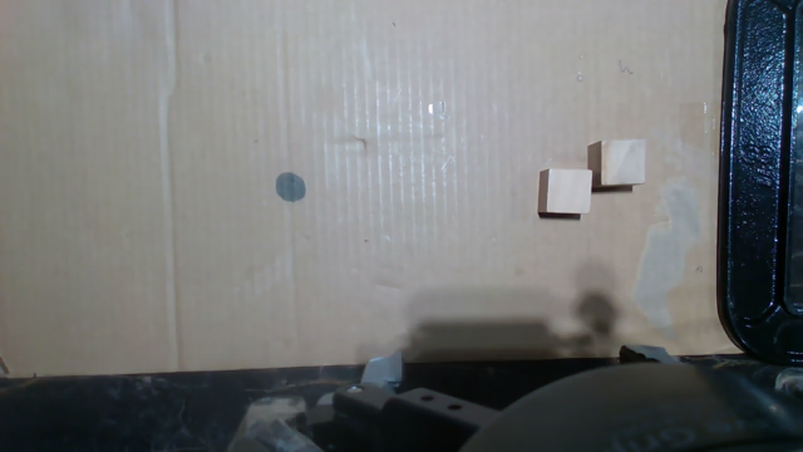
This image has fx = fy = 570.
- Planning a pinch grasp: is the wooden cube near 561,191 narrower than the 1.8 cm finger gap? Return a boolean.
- false
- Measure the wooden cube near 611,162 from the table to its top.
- approx. 3.2 cm
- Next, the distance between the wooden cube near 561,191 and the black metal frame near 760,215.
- approx. 14.9 cm
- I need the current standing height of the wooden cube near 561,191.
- approx. 3.0 cm
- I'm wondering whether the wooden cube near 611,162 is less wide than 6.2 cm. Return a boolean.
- true
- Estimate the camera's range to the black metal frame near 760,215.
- approx. 40.7 cm
